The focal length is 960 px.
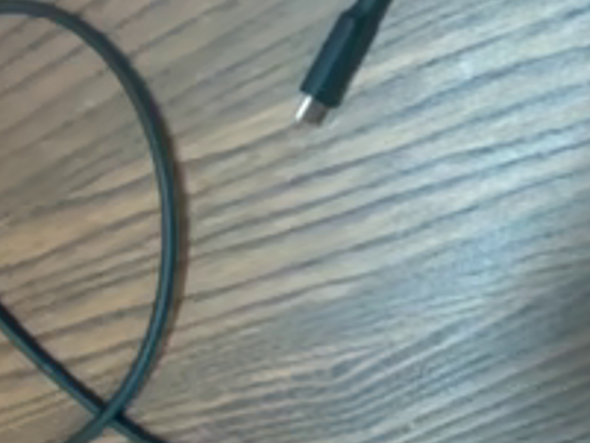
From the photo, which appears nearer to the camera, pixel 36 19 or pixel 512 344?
pixel 512 344

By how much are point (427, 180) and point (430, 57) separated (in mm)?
32

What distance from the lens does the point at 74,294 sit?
28.8cm

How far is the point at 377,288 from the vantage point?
259 millimetres

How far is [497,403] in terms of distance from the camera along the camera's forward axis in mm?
250

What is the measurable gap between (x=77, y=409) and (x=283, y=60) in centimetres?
12.1

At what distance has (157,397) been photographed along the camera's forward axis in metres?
0.282

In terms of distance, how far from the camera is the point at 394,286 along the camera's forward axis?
10.12 inches

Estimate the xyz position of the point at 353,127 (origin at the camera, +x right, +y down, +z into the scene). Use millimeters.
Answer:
(16, -25, 258)

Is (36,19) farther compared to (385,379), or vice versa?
(36,19)

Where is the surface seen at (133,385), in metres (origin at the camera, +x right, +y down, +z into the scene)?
(-0.047, 0.048, 0.280)

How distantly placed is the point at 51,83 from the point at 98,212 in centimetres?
3.9

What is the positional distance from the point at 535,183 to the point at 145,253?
0.370 ft

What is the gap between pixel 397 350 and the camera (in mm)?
258

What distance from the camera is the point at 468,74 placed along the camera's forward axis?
0.814 ft

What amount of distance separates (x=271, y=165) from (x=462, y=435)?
9.1 centimetres

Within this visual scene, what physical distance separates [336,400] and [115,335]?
0.069m

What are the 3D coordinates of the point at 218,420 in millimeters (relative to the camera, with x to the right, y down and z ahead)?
(-22, 58, 276)

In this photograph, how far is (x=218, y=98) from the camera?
270 mm

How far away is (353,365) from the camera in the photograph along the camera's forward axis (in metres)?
0.262
